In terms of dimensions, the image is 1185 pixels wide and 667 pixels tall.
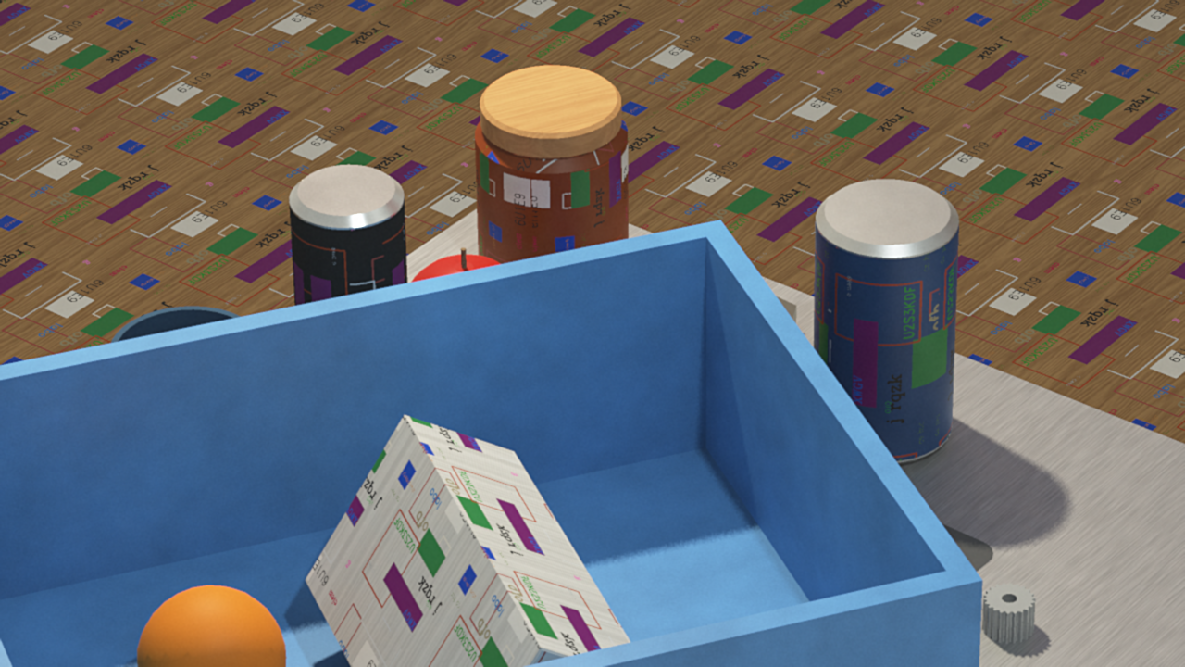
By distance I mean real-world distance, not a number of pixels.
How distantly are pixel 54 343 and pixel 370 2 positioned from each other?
0.62 m

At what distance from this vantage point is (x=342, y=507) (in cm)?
223.5

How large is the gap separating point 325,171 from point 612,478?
19.6 cm

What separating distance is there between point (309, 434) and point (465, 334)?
0.274 ft

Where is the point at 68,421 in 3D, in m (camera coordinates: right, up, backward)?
(-0.233, -0.039, -2.159)

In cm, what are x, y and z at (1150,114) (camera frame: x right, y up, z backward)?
(49.4, 19.4, -431.3)

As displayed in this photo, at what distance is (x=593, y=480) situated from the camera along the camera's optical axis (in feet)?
7.45

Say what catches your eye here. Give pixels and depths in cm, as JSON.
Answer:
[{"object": "jar", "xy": [550, 164], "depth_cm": 236.4}]

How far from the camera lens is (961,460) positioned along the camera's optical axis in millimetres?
2285

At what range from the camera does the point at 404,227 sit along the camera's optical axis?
2243 mm

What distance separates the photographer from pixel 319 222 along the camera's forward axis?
222.0 cm

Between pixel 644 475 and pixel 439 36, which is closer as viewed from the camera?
pixel 644 475

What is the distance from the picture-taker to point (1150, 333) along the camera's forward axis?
4.02m

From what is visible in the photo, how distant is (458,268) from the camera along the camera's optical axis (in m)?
2.32

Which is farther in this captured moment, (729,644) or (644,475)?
(644,475)

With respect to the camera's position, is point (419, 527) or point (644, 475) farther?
point (644, 475)

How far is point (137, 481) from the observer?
2188 mm

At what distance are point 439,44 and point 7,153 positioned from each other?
1.369 feet
